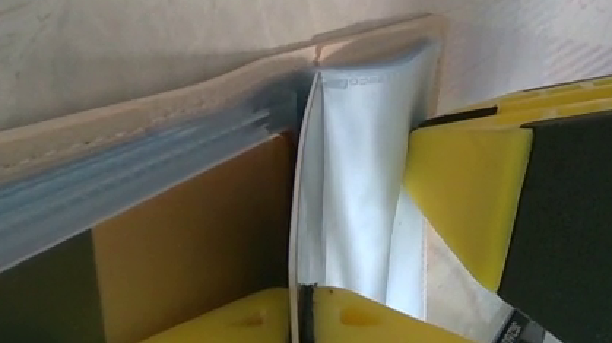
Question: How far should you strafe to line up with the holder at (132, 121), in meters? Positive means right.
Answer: -0.023

